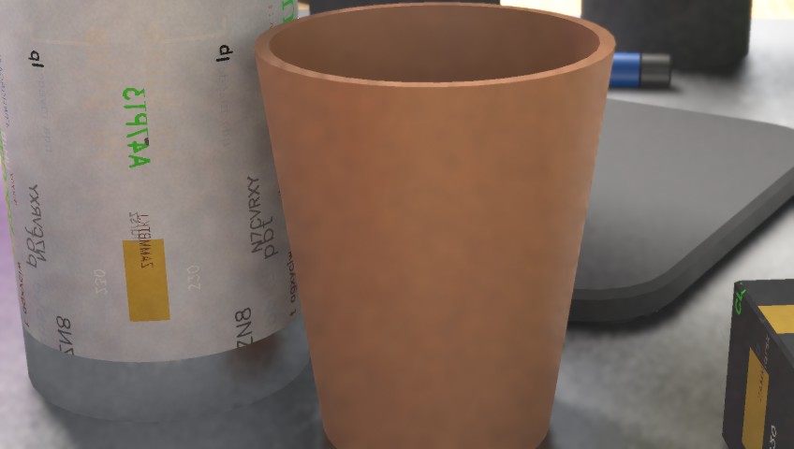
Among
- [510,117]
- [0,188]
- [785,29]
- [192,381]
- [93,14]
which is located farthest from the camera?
[785,29]

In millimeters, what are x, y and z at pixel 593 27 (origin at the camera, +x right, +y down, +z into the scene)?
(40, -41, 280)

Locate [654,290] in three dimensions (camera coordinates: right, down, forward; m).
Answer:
(0.066, 0.017, 0.346)

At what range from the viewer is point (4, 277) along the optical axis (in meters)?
0.38

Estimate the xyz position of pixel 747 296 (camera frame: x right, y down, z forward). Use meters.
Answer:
(0.070, 0.014, 0.271)

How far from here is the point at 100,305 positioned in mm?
293

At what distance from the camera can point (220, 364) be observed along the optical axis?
302 mm

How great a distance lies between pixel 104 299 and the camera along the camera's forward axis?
293 mm

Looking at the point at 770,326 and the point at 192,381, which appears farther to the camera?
the point at 192,381

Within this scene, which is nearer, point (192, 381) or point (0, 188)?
point (192, 381)

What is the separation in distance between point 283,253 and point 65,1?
75 millimetres

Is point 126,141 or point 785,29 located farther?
point 785,29

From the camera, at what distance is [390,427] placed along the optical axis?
0.904 feet

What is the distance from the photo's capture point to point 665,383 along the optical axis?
0.32 meters

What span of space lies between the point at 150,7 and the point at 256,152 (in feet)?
0.13

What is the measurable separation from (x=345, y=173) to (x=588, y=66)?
4.9 centimetres

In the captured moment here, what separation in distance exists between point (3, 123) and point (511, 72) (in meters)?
0.11

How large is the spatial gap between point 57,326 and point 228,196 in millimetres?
50

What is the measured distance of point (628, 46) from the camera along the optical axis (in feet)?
1.93

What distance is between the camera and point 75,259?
291 mm

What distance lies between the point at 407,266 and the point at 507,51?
0.07 m

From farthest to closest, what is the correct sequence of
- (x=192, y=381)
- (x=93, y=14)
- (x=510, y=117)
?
(x=192, y=381), (x=93, y=14), (x=510, y=117)

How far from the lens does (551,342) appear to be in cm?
27.8
